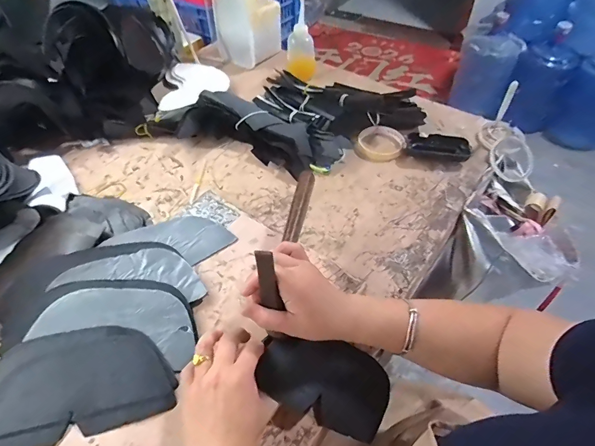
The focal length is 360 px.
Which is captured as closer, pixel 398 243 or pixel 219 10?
pixel 398 243

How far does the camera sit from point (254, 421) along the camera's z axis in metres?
0.339

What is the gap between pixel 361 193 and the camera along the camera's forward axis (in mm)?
606

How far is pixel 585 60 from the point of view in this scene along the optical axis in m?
1.440

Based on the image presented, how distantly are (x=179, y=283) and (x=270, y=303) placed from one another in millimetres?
158

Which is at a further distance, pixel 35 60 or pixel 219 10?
pixel 219 10

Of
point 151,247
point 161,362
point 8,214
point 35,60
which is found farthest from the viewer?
point 35,60

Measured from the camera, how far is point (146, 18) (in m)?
0.805

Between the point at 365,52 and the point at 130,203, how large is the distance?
210.7 centimetres

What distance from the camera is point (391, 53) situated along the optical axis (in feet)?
7.407

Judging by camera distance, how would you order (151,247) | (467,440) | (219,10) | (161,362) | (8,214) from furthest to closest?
1. (219,10)
2. (8,214)
3. (151,247)
4. (161,362)
5. (467,440)

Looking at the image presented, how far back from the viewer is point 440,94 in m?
2.035

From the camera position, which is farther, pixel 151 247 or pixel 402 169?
pixel 402 169

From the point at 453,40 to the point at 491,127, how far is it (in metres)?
1.992

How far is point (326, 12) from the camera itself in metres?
2.545

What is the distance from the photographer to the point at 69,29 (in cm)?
63.9

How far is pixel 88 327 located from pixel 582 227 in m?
1.702

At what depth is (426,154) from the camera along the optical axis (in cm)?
64.7

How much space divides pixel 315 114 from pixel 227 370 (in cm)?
49.0

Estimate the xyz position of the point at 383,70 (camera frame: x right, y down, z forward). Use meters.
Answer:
(0.530, -0.943, 2.245)

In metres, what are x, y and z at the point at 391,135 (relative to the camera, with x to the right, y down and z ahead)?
(0.179, -0.167, 0.690)

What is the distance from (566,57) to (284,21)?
46.30 inches

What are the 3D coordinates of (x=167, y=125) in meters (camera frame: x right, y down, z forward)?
(-0.250, -0.187, 0.699)
